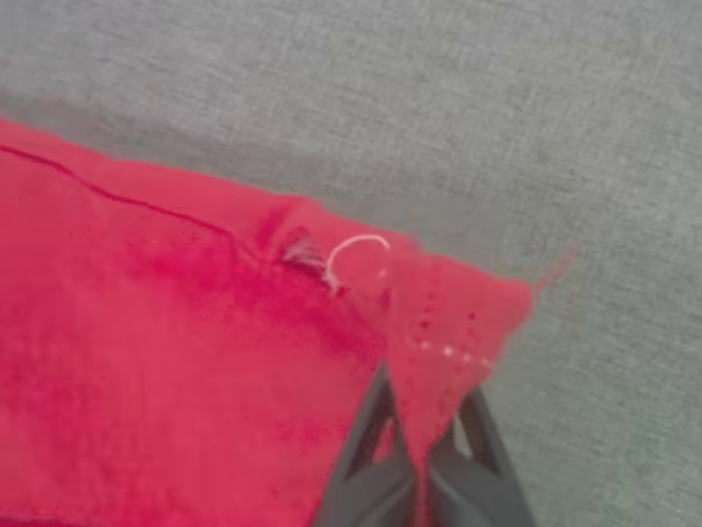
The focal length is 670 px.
Estimate the distance between the camera and the surface at (x=569, y=18).
Answer: ~19.4 centimetres
Depth reading at the surface at (x=547, y=283)?
Answer: ~17.6 centimetres
Camera-to-surface at (x=578, y=442) range?
Answer: ~16.7 centimetres
Which is further into the scene, the surface at (x=525, y=137) or the surface at (x=151, y=11)?
Answer: The surface at (x=151, y=11)
Compute the depth of the surface at (x=691, y=173) in camera coordinates.
Answer: ~17.7 centimetres
Let me know the depth of the surface at (x=201, y=422).
Answer: ~16.4 centimetres
